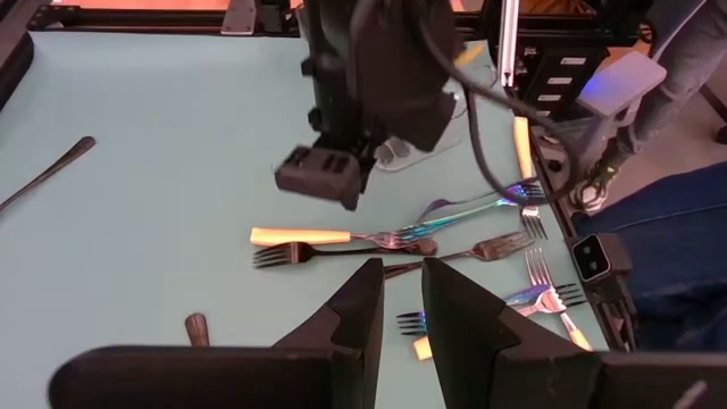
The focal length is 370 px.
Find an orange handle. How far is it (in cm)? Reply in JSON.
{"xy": [264, 236], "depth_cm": 40.4}
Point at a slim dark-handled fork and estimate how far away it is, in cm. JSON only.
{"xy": [498, 248], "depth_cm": 42.2}
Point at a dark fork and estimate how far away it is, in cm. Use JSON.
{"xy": [291, 253], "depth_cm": 39.6}
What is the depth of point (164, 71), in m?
0.551
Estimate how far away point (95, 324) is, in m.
0.357
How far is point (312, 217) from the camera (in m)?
0.435
